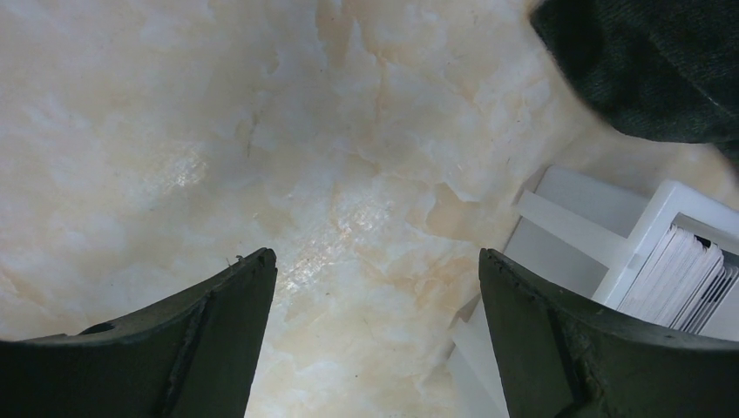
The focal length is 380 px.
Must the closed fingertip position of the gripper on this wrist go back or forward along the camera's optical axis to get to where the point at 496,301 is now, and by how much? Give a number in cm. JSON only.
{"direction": "back", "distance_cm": 2.2}

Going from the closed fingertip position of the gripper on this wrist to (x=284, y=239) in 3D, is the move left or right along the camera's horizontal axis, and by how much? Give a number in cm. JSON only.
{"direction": "left", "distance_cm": 4.7}

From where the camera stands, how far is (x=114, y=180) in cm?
16.3

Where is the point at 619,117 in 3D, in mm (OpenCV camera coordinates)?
(128, -48, 196)

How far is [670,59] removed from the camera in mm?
169

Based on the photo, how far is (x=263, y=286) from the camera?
13.3 centimetres

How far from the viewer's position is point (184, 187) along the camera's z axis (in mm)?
171

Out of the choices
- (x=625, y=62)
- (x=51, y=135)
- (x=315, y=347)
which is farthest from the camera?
(x=315, y=347)

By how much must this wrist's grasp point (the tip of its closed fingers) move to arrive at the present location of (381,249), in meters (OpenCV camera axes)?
(0.003, 0.003, 0.061)

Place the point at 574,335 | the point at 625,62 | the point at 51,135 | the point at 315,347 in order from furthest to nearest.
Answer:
the point at 315,347
the point at 625,62
the point at 51,135
the point at 574,335

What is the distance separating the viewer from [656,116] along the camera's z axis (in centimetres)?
18.7

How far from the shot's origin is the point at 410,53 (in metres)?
0.177

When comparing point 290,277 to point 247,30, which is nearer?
point 247,30

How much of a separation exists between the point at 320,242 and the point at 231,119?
2.93 inches

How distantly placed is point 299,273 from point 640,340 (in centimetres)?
16.4

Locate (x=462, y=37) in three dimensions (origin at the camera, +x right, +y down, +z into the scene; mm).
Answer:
(42, -82, 180)

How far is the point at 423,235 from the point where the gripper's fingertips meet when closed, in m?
0.070

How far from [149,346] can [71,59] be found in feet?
0.450

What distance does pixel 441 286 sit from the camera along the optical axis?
9.04 inches

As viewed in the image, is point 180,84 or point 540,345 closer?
point 540,345

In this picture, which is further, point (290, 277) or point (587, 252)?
point (290, 277)

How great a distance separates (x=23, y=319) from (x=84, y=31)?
13.4 cm

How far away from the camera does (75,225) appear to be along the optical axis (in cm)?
16.5

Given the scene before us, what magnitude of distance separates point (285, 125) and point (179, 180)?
0.054 metres

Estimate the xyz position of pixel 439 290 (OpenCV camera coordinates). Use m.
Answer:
(0.039, 0.050, 0.231)

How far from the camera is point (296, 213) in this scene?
0.190 m

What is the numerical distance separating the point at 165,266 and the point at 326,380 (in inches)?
4.65
